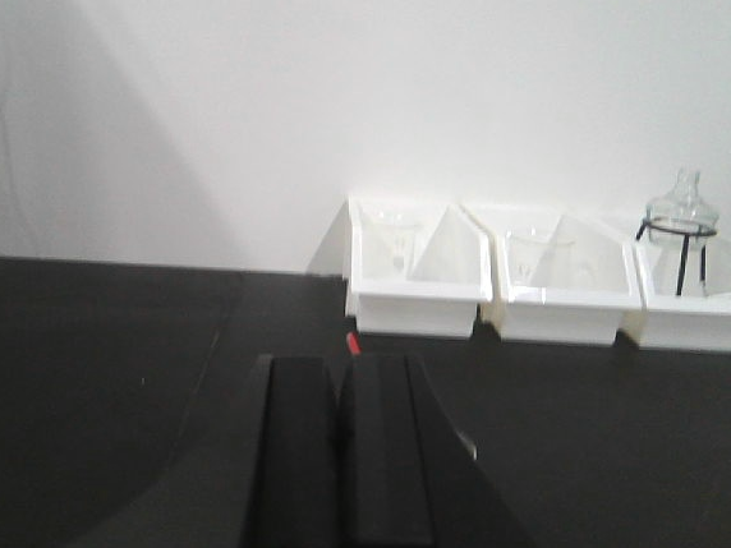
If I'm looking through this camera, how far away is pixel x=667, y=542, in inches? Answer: 17.1in
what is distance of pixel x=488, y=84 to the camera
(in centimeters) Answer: 84.6cm
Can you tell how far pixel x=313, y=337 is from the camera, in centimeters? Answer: 68.6cm
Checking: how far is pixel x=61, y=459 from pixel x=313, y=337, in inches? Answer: 11.3in
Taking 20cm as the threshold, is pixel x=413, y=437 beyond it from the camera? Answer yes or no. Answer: no
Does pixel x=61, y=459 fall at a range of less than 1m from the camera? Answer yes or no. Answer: yes
